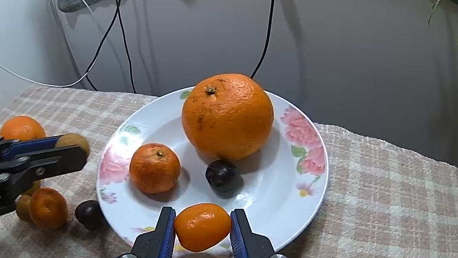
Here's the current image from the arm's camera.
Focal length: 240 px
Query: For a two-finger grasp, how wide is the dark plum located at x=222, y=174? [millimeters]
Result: 23 mm.
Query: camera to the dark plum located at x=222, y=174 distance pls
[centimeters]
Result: 16.9 cm.
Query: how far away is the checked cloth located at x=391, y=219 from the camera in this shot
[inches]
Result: 5.6 in.
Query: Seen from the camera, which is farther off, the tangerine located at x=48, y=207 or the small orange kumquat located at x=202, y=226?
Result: The tangerine.
